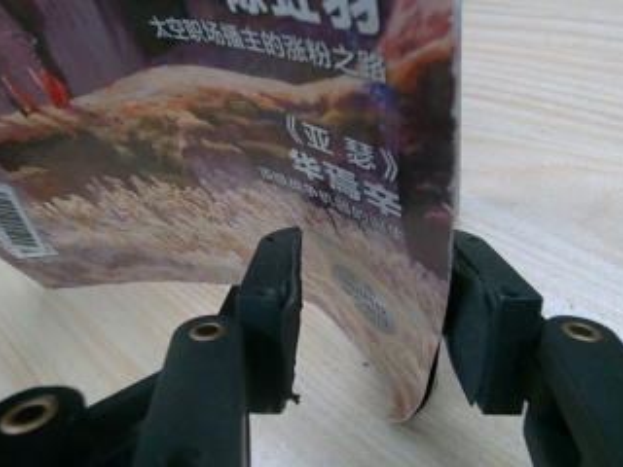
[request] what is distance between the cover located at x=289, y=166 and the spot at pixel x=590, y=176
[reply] It comes to 13.3 centimetres.
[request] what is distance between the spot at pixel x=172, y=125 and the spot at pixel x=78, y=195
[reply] It comes to 5.6 centimetres.
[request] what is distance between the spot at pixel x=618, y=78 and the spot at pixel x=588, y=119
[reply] It comes to 3.1 centimetres.
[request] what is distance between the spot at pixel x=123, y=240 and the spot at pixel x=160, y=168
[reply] It comes to 5.5 centimetres.
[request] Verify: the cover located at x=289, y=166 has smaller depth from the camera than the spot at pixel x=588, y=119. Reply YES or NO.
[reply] YES.
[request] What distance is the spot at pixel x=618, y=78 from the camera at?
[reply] 18.4 centimetres, roughly.
